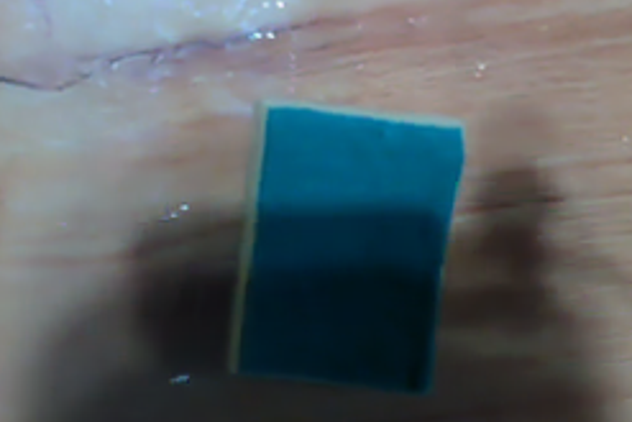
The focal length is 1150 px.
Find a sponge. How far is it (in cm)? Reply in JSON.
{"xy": [354, 172], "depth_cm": 41.3}
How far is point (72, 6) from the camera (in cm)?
39.9
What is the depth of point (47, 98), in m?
0.41
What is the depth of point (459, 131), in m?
0.41
